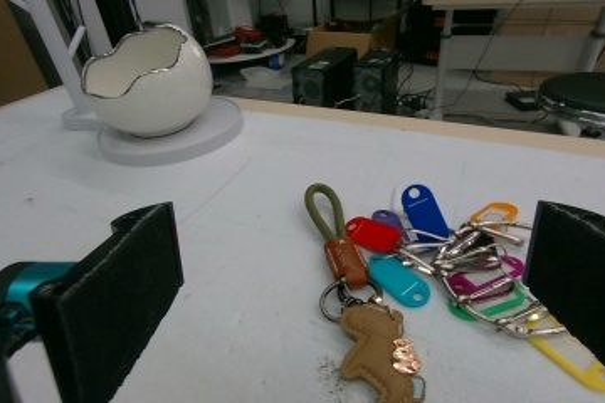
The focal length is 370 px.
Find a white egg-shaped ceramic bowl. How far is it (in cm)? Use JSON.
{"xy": [148, 79], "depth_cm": 34.5}
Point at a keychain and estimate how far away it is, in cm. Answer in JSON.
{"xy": [380, 361], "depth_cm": 18.2}
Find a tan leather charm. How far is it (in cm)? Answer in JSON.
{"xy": [370, 323], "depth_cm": 19.7}
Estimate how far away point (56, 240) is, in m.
0.290
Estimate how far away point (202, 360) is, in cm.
19.8
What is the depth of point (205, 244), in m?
0.274
